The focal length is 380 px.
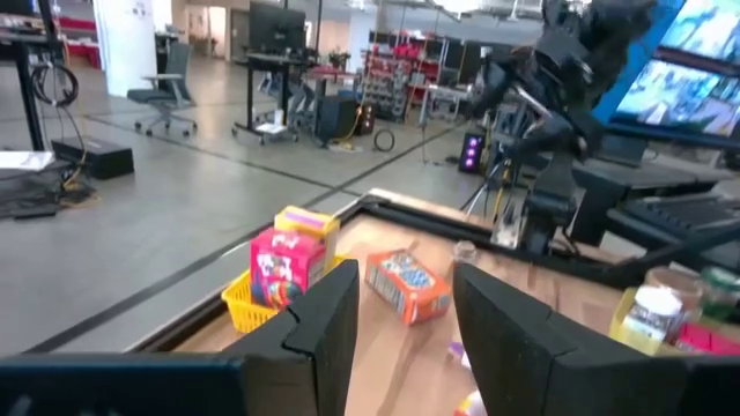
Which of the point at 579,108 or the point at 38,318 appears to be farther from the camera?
the point at 38,318

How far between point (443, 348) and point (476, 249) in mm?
249

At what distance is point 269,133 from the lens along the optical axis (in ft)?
11.719

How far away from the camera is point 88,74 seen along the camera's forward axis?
14.005 feet

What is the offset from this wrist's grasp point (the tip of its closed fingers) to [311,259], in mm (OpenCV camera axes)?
(-75, 31, 282)

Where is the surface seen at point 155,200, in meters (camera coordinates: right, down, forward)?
(-1.378, -0.068, 2.354)

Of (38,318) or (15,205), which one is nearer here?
(38,318)

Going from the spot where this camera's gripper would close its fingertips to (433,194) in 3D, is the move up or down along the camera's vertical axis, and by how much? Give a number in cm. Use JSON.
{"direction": "up", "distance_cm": 14.9}

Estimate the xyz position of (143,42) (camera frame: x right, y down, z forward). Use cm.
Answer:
(-235.0, -173.4, 379.8)

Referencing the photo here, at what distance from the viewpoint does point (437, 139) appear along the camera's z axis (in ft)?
14.266

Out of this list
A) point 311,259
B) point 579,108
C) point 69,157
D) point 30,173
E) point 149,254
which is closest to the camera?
point 311,259

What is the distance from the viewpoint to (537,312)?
73 mm

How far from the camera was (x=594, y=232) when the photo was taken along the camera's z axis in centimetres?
72.6

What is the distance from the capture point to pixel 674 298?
1.451 feet

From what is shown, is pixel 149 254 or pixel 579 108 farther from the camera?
pixel 149 254

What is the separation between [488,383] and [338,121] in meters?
3.901

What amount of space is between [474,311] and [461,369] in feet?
1.169

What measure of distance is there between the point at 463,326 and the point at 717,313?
61.9 cm

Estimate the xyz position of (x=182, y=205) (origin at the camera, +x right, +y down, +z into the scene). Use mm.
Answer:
(-1199, -39, 2337)

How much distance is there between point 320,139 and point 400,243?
336.7 cm

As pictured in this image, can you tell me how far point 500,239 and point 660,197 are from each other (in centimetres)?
40.3

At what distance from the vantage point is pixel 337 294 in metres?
0.083

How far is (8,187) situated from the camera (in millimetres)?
2241

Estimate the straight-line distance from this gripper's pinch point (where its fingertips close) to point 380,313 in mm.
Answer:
375

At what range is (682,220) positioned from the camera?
0.670m

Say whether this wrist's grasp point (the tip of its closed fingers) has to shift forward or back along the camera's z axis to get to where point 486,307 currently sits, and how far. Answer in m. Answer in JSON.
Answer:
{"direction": "back", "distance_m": 0.027}

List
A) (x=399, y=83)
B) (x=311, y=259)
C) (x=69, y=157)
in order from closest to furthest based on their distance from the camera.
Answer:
(x=311, y=259) → (x=69, y=157) → (x=399, y=83)
